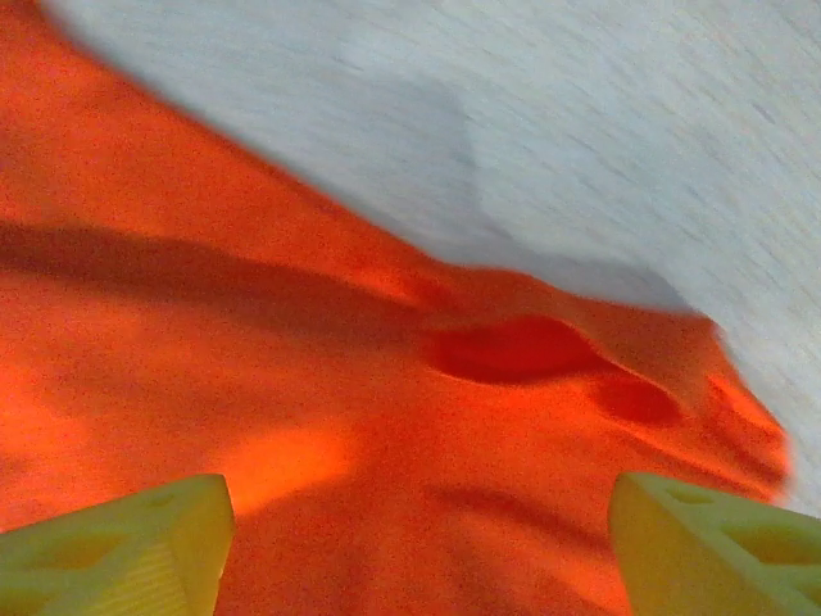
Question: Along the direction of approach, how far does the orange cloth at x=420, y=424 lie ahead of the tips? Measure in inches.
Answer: About 4.1 inches.

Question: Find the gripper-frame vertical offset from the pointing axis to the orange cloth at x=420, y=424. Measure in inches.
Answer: 2.6 inches down.

